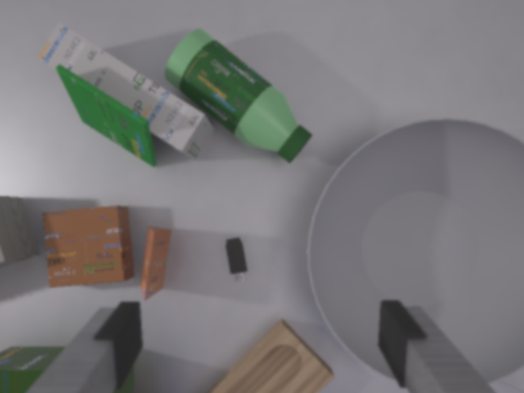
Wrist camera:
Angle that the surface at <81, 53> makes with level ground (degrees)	0
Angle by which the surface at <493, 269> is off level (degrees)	27
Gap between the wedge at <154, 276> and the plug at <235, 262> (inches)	2
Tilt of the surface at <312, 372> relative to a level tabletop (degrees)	0
